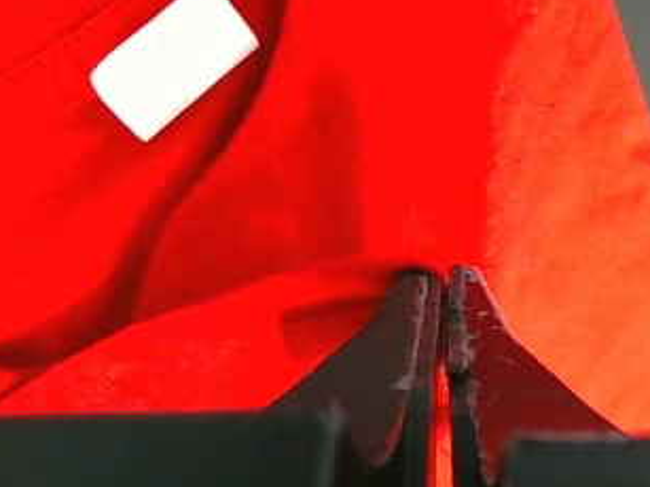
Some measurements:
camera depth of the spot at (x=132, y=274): 15.8 cm
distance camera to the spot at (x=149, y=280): 15.9 cm
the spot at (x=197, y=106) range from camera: 14.9 cm
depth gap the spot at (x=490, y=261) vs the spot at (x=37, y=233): 4.7 cm
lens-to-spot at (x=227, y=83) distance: 14.9 cm
